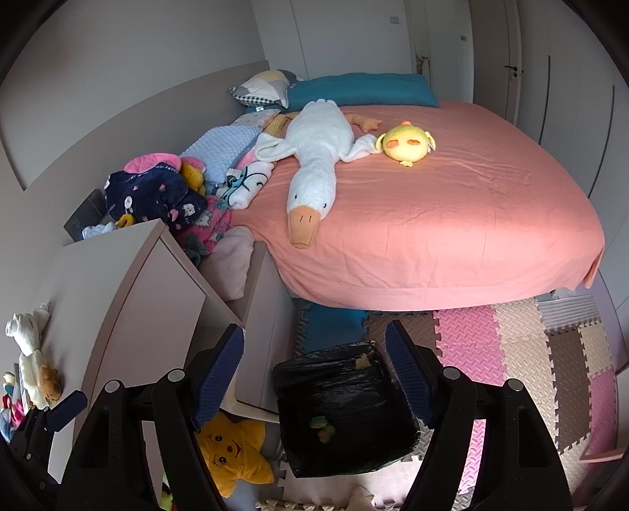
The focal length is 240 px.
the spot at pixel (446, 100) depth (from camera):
143 centimeters.
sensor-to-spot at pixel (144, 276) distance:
27 centimeters.
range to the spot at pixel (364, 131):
101 centimeters.
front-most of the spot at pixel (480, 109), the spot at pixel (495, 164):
The spot at pixel (495, 164).
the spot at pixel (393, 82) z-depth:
129 centimeters.
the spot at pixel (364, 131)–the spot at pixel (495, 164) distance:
63 centimeters.
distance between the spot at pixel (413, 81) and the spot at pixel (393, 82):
18 centimeters.
